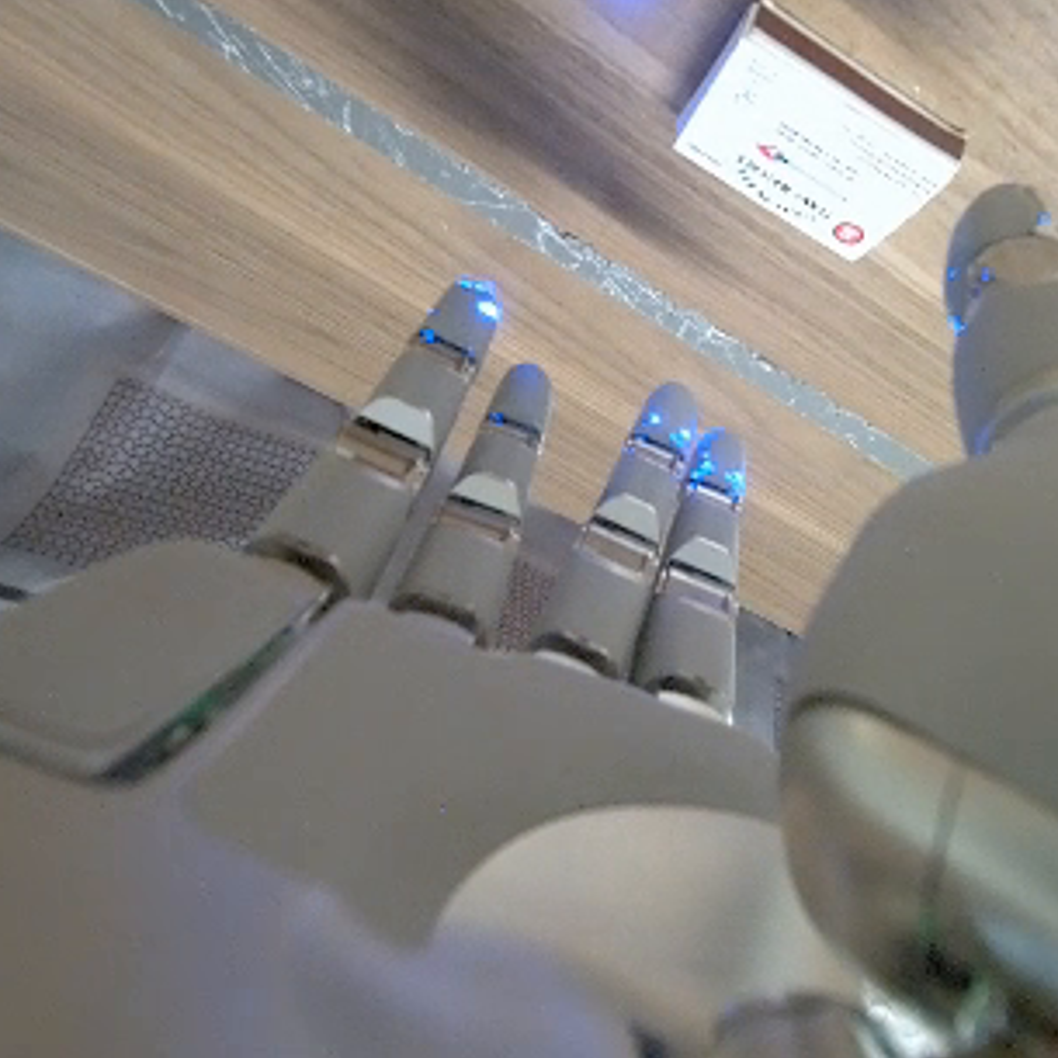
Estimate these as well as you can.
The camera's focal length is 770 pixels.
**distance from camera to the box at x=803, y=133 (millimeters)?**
About 165 millimeters from the camera.

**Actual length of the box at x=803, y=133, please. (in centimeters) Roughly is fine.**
I make the box at x=803, y=133 about 5 centimeters.

